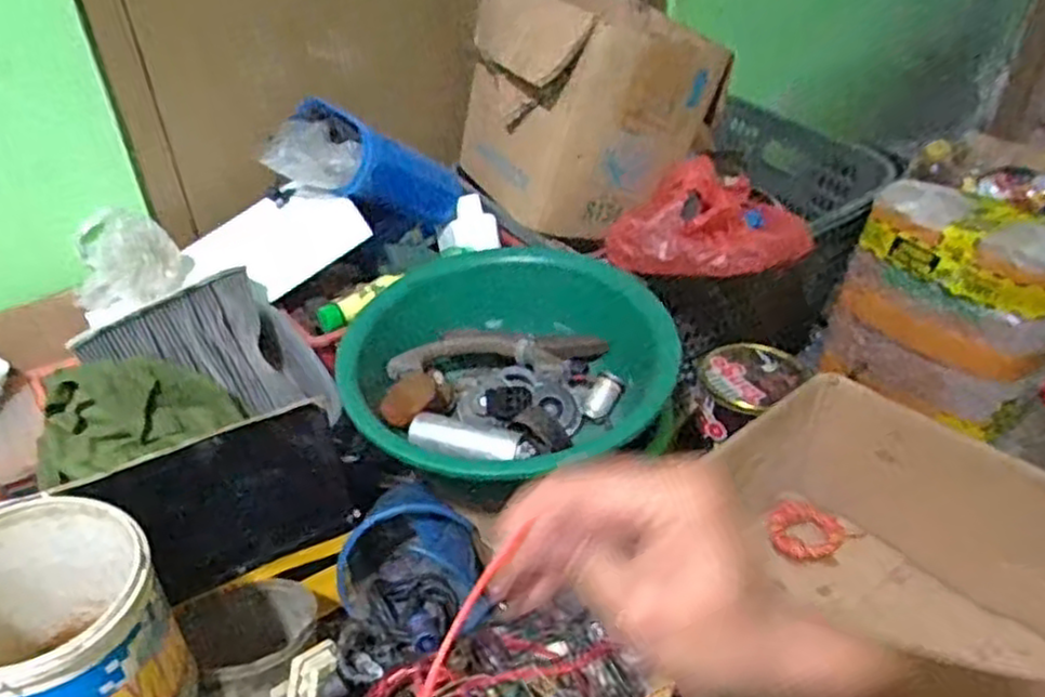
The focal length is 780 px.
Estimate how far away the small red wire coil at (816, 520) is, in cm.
104.1
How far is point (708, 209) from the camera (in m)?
0.898
